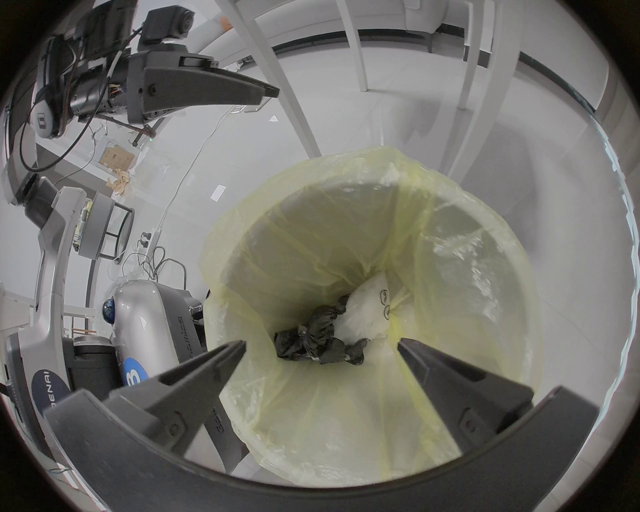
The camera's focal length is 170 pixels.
depth of point [357, 185]
A: 22.7 cm
B: 33.1 cm
C: 10.6 cm
D: 15.5 cm
Answer:
C
depth of point [340, 321]
A: 39.6 cm
B: 22.1 cm
C: 12.4 cm
D: 70.9 cm
Answer:
B
depth of point [213, 150]
A: 22.8 cm
B: 13.6 cm
C: 63.7 cm
D: 38.1 cm
Answer:
C
